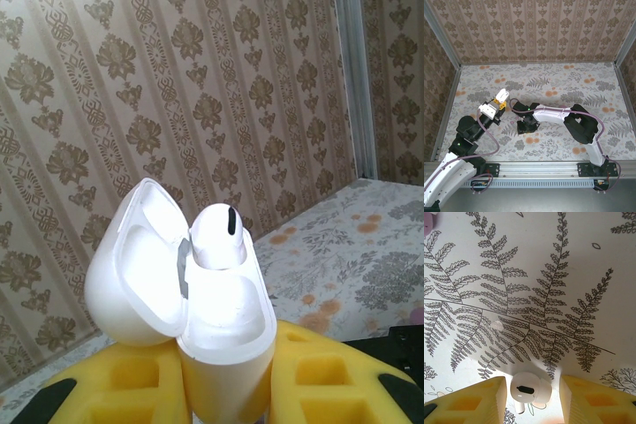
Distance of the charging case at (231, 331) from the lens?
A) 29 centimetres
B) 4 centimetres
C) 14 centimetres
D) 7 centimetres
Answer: D) 7 centimetres
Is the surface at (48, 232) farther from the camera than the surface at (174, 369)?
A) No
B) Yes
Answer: B) Yes
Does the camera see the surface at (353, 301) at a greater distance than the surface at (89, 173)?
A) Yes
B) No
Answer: B) No
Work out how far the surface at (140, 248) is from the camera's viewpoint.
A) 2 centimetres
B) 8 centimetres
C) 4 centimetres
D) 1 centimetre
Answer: B) 8 centimetres
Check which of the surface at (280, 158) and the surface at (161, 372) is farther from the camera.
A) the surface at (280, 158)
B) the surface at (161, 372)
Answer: A) the surface at (280, 158)
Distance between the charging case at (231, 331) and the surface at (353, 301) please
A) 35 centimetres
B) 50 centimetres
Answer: B) 50 centimetres
